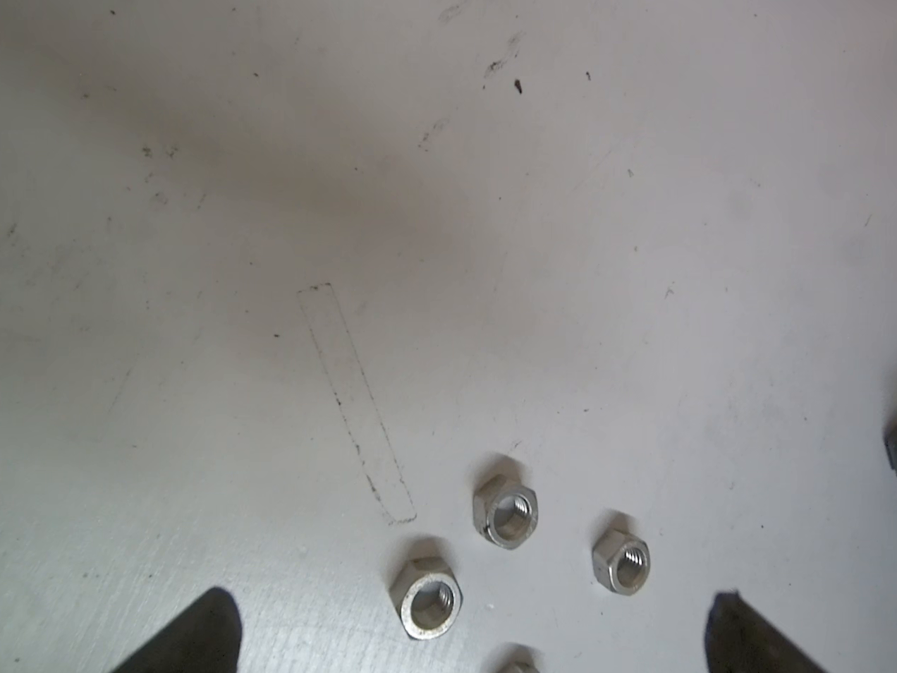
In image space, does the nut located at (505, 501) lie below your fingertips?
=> no
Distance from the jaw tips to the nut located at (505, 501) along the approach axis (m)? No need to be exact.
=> 0.09m
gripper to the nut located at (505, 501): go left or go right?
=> right
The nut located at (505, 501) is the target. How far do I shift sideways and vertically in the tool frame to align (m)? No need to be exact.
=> right 0.01m; down 0.05m
